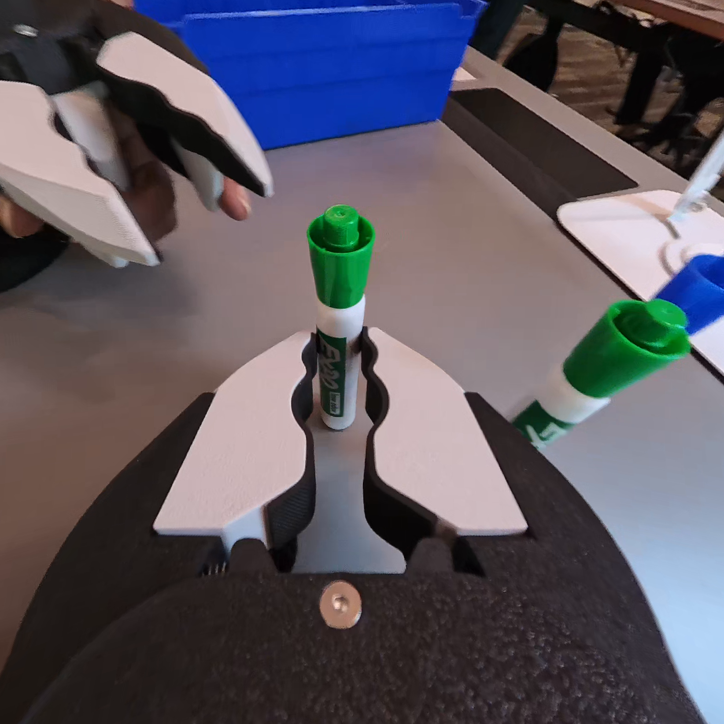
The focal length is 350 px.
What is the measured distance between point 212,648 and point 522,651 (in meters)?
0.040

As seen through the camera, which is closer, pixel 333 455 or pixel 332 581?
pixel 332 581

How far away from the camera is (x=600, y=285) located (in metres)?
0.283

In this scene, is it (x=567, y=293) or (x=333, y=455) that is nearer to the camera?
(x=333, y=455)

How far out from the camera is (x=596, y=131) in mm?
449

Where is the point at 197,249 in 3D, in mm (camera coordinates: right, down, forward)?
(-123, -85, 255)

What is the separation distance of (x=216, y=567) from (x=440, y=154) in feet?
1.374

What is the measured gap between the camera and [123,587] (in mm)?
53

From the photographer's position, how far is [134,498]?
66 millimetres

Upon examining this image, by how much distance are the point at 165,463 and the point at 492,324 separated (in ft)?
0.727

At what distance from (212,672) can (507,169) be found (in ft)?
1.431

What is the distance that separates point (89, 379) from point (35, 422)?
31 mm

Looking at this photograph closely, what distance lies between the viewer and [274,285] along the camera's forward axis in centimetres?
24.4

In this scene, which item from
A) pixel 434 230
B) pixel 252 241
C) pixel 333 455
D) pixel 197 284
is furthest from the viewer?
pixel 434 230

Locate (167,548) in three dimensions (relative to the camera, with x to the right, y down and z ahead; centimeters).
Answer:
(-3.3, 3.1, 5.9)

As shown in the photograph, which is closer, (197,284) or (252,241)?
(197,284)

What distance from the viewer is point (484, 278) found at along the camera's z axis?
0.272 m

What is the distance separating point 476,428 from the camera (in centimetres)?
8.6

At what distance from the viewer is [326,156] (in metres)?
0.348

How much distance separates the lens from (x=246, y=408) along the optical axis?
8.9cm

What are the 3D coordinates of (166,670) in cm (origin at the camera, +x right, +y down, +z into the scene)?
(-2.4, 3.8, 4.3)

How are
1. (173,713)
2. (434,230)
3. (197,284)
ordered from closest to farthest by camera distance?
(173,713)
(197,284)
(434,230)

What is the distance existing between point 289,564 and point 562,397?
0.127m
